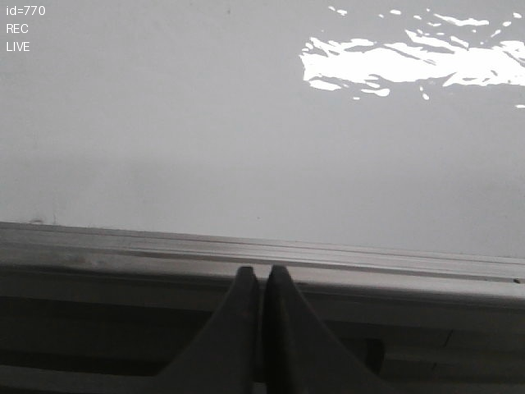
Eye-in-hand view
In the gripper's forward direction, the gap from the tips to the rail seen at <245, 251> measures 0.065 meters.
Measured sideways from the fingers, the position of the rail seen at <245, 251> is 0.007 meters to the left.
